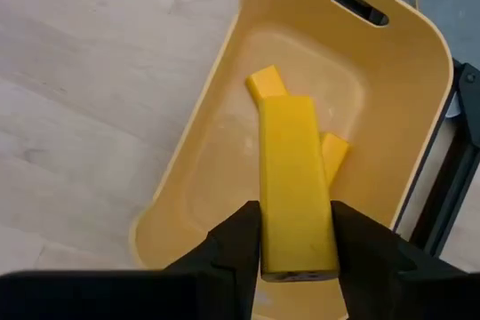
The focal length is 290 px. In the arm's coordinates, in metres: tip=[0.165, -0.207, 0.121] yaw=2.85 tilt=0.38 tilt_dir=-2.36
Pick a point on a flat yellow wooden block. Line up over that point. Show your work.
Flat yellow wooden block: at (291, 181)
Where the gripper would land: (296, 210)
Gap right in the image: about -0.005 m
Gap up in the image: about 0.012 m
Image right, in the arm's axes = (cos(yaw), sin(yaw)) = (cos(2.85), sin(2.85)) = (-0.958, 0.287)
Image up, in the arm's axes = (-sin(yaw), cos(yaw)) = (-0.287, -0.958)
Move = gap right * image right + gap up * image up = -0.005 * (-0.958, 0.287) + 0.012 * (-0.287, -0.958) = (0.001, -0.013) m
New position = tip + move = (0.165, -0.207) + (0.001, -0.013) = (0.166, -0.220) m
Distance to move = sqrt(0.001^2 + (-0.013)^2) = 0.013 m
Lined up before moving (within 0.02 m)? 0.013 < 0.02, so yes
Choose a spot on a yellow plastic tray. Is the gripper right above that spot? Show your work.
Yellow plastic tray: at (409, 99)
Where the gripper would land: (296, 210)
Gap right in the image: about 0.103 m
Gap up in the image: about 0.060 m
Image right, in the arm's axes = (cos(yaw), sin(yaw)) = (cos(2.85), sin(2.85)) = (-0.958, 0.287)
Image up, in the arm's axes = (-sin(yaw), cos(yaw)) = (-0.287, -0.958)
Move = gap right * image right + gap up * image up = 0.103 * (-0.958, 0.287) + 0.060 * (-0.287, -0.958) = (-0.116, -0.028) m
New position = tip + move = (0.165, -0.207) + (-0.116, -0.028) = (0.049, -0.235) m
Distance to move = sqrt((-0.116)^2 + (-0.028)^2) = 0.119 m
Lined up (within 0.02 m)? 0.119 >= 0.02, so no
